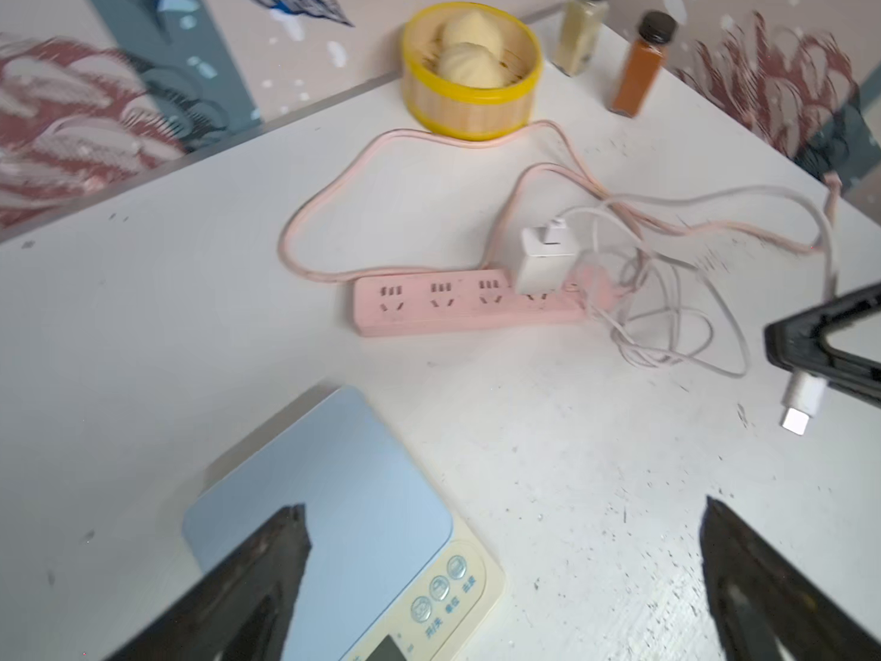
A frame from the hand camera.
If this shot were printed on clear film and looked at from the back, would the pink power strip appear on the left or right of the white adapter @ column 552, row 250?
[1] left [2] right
2
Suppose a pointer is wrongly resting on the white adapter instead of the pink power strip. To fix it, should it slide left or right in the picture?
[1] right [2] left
2
